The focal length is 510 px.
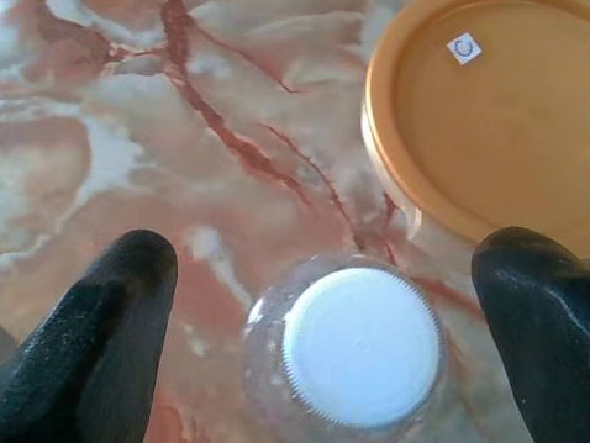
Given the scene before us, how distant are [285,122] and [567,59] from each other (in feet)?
0.431

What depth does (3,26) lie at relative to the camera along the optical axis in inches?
11.02

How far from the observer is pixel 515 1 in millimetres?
217

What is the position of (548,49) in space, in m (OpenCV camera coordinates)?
(0.109, -0.074, 0.214)

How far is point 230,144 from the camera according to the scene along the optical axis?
0.839 ft

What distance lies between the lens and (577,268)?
0.264ft

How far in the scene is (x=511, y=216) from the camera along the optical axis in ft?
0.623

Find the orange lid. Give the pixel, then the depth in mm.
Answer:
[525, 110], 207 mm

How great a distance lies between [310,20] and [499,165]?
14.3 cm

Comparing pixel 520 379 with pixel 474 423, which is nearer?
pixel 520 379

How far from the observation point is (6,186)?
24.8 cm

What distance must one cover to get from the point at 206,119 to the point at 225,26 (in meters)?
0.059

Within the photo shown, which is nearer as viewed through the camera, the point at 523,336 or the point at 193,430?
the point at 523,336

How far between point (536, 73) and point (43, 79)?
0.804 feet

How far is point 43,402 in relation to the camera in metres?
0.055

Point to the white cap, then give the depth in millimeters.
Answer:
(361, 346), 106 millimeters

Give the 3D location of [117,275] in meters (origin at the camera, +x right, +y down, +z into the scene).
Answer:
(-0.028, 0.008, 0.078)

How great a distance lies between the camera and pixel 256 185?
0.815 feet

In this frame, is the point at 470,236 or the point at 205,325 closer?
the point at 470,236
